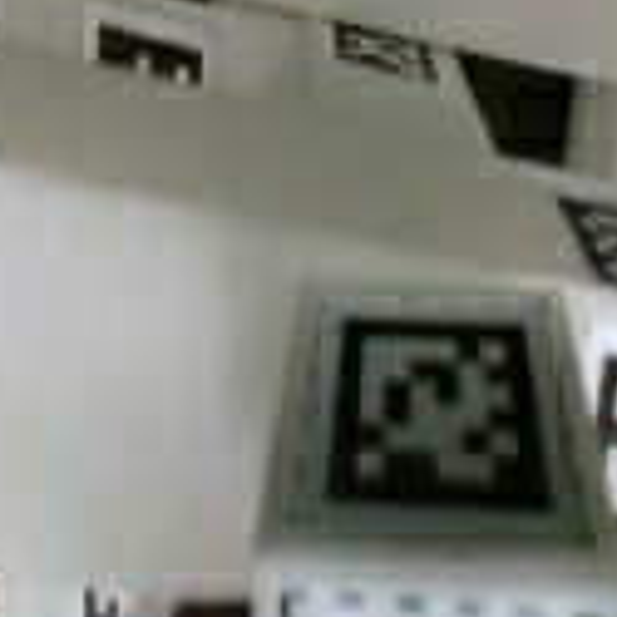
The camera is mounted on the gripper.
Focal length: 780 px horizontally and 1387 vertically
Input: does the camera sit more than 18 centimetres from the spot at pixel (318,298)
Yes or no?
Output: no
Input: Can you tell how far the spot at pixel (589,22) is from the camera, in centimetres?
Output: It's 15.7 centimetres away.
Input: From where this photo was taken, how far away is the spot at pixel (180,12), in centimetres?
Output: Around 15.9 centimetres.
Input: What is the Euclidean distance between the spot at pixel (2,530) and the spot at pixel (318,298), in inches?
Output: Straight line: 1.7 inches.
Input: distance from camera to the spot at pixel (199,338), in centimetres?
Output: Roughly 9.7 centimetres.
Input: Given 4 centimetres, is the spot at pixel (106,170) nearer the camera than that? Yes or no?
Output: no
